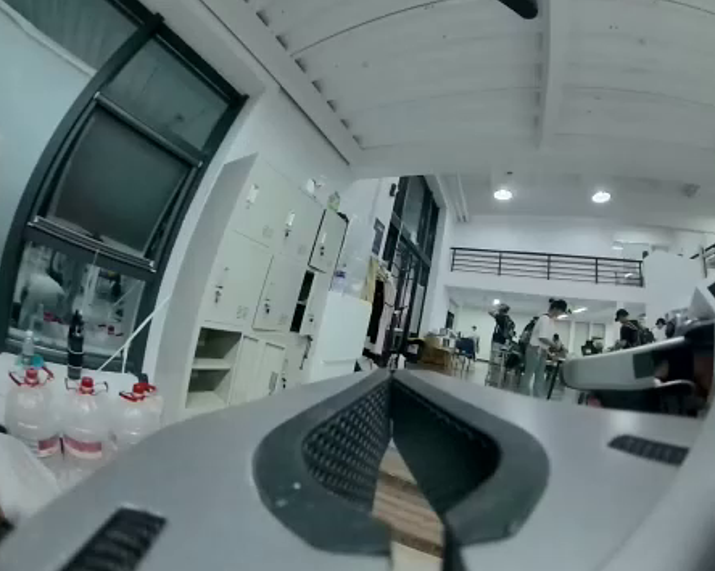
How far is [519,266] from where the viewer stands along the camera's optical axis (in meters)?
5.55

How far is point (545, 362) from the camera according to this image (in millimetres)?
2492

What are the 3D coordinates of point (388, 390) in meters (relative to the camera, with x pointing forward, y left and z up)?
(0.107, -0.013, -0.048)

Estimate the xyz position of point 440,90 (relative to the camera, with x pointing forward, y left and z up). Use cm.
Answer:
(144.2, -61.8, 149.2)

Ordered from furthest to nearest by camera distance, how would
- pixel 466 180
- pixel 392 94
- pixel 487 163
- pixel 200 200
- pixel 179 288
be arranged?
pixel 466 180 > pixel 487 163 > pixel 392 94 > pixel 200 200 > pixel 179 288

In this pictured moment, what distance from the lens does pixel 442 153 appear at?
6.444 feet

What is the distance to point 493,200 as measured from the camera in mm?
5708

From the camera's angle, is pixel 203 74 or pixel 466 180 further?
pixel 466 180

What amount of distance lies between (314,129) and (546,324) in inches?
135.04

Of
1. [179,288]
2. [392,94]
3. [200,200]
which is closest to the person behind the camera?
[179,288]

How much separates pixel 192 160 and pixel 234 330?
3.916 ft

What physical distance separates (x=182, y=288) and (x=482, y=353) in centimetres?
671.2

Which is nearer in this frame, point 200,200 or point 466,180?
point 200,200

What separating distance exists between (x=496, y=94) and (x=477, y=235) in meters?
5.33

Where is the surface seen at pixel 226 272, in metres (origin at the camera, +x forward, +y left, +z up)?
(1.122, 0.638, 0.051)

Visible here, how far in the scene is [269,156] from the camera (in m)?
1.65

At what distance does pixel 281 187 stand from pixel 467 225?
20.368ft

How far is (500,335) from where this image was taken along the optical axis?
4.37 metres

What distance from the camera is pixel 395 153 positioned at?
2215 millimetres

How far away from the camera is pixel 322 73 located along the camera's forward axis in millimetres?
1526

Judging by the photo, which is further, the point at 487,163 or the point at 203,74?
the point at 487,163

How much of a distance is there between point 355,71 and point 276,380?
2181 millimetres

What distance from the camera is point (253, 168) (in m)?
1.13
